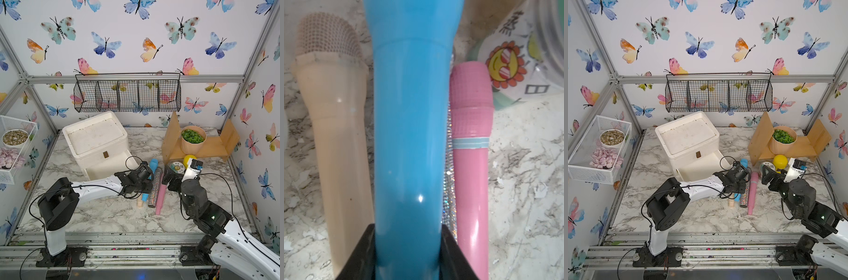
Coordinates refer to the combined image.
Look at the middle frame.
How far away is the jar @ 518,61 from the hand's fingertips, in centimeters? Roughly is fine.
14
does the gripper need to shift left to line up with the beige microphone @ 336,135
Yes
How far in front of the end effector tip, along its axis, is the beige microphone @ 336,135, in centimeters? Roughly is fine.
3
